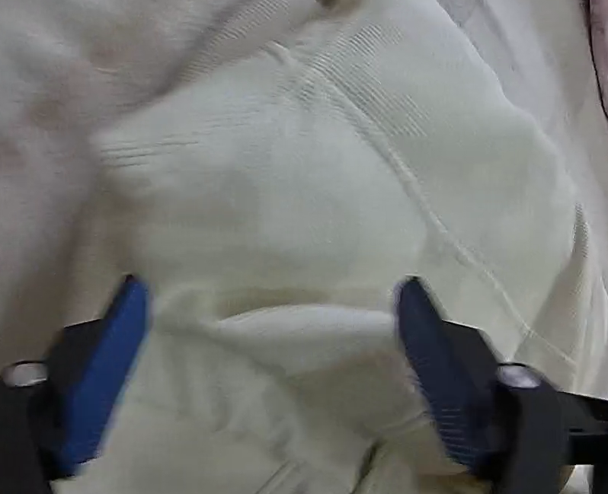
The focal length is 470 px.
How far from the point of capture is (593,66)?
0.47 meters

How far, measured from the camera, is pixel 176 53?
0.642 ft

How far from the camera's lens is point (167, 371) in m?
0.18

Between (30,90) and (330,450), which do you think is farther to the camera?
(330,450)

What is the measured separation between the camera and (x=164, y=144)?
5.99 inches

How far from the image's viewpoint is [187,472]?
0.20m

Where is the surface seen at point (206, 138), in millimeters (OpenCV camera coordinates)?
(-34, -37, 158)

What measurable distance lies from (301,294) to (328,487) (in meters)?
0.12

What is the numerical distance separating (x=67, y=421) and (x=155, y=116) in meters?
0.11

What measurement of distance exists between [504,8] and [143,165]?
14.13 inches

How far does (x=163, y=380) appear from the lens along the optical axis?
0.18m

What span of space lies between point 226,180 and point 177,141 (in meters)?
0.02

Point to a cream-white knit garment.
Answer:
(348, 191)

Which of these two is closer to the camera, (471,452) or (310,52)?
(471,452)

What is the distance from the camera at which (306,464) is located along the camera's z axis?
0.22 metres

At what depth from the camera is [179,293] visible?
17.1 centimetres

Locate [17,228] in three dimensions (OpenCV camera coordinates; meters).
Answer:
(-0.115, -0.003, 0.164)

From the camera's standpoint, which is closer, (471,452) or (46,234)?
(471,452)
